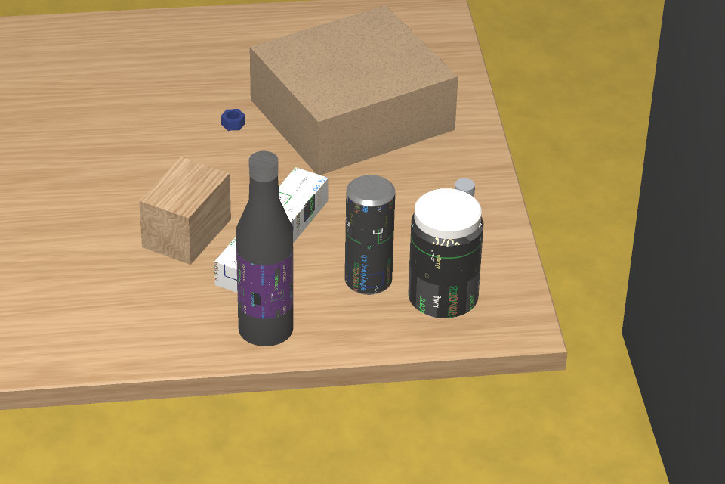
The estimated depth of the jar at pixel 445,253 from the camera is 230 cm.
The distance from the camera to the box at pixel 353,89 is 256 cm.
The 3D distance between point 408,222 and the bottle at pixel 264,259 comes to 29 cm.
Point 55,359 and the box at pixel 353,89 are 51 cm apart.
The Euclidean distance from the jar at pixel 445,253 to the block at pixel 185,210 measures 30 cm.
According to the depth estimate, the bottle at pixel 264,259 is 225 cm from the camera.
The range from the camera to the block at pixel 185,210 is 240 cm.
